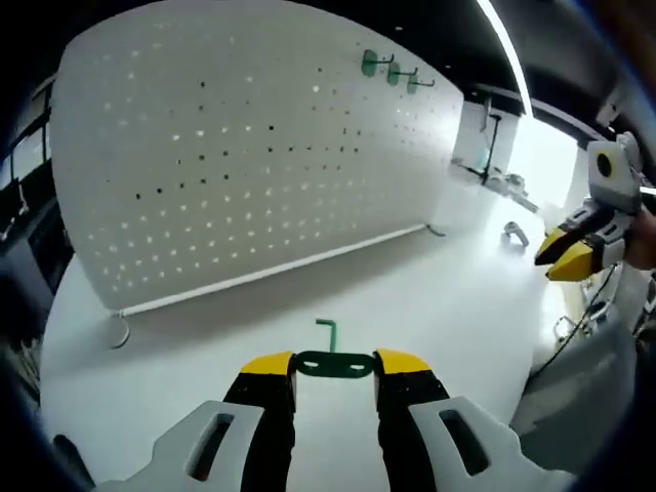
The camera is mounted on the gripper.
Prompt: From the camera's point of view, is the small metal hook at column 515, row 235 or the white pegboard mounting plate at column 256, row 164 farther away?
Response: the small metal hook

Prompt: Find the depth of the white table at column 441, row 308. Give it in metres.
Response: 0.29 meters

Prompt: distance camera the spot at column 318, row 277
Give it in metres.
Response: 0.32 meters

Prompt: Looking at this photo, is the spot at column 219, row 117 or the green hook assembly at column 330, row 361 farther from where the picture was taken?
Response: the spot at column 219, row 117

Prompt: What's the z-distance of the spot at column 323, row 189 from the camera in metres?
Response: 0.29 meters

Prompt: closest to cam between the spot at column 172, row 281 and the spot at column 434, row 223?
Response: the spot at column 172, row 281

